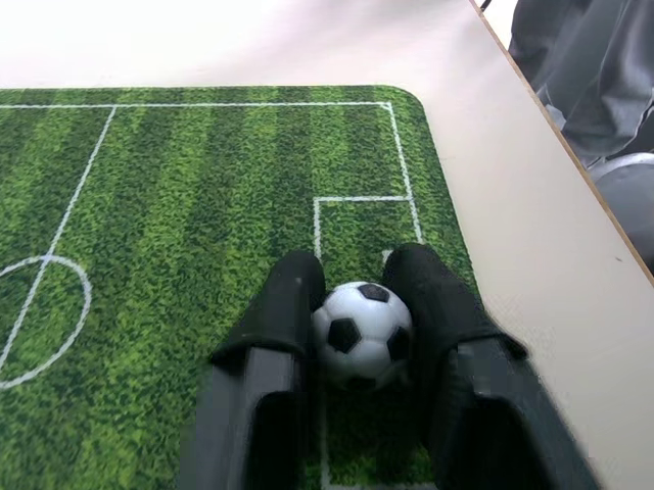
| depth reading for the spot at 400,226 (millimeters) | 116 |
| depth reading for the spot at 391,15 (millimeters) | 209 |
| depth reading for the spot at 238,251 (millimeters) | 111 |
| depth reading for the soccer ball at 362,334 (millimeters) | 74 |
| depth reading for the spot at 425,174 (millimeters) | 136 |
| depth reading for the spot at 260,231 (millimeters) | 114 |
